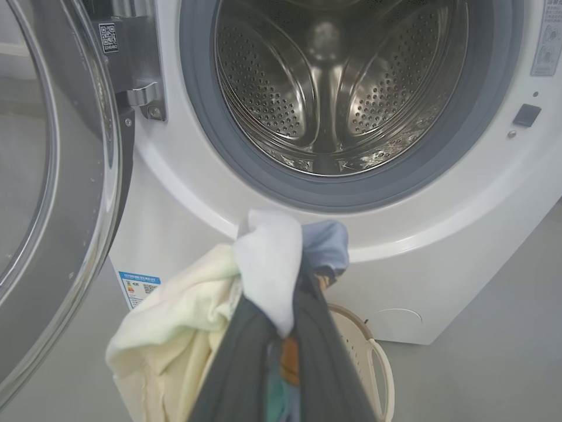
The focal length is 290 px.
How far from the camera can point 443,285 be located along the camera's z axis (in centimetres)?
42.6

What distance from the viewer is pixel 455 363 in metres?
0.529

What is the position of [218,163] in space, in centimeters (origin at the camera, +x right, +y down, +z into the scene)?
(-7.2, -5.4, 33.4)

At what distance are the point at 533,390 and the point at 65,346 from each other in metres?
0.821

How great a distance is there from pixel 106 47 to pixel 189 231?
0.725 feet

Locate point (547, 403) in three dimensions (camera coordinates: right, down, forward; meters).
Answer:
(0.479, 0.347, 0.487)

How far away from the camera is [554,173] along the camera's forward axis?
0.304 meters

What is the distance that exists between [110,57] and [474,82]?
336mm

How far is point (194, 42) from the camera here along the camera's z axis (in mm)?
255

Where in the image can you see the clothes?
[266,263]

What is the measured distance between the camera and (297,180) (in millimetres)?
369

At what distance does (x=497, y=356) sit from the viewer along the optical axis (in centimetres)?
55.2

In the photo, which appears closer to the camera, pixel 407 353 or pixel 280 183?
pixel 280 183

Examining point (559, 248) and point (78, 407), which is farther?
point (559, 248)

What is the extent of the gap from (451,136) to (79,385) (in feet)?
1.966

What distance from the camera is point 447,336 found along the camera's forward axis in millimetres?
574

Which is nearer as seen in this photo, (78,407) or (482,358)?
(78,407)

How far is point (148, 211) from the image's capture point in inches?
14.24
